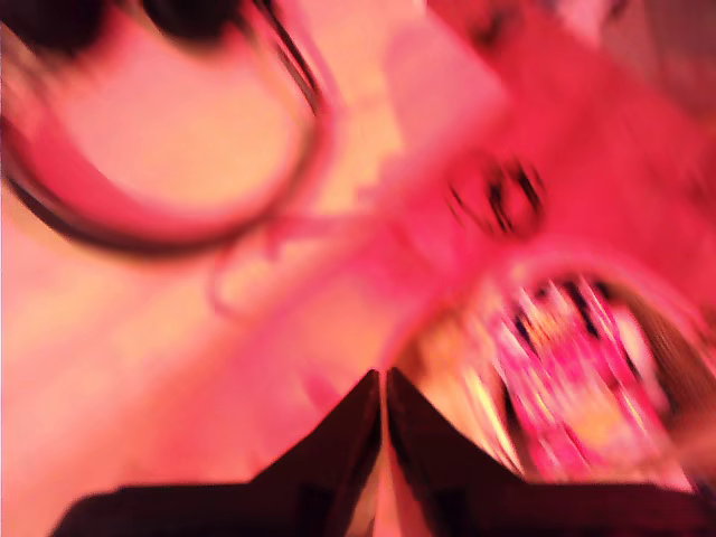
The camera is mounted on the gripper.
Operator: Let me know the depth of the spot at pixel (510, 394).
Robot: Approx. 29.9 centimeters
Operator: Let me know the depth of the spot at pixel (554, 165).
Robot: Approx. 48.7 centimeters
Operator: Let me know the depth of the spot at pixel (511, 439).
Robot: Approx. 28.9 centimeters
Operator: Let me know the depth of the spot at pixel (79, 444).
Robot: Approx. 33.6 centimeters
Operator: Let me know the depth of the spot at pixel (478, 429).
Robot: Approx. 29.0 centimeters
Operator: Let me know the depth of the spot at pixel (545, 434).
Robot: Approx. 29.5 centimeters
